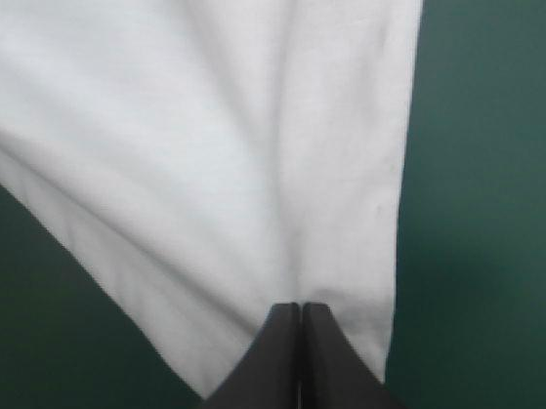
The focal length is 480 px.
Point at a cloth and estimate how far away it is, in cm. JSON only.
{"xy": [205, 146], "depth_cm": 16.0}
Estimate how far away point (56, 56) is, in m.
0.162
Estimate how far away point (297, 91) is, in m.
0.157
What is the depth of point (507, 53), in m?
0.155
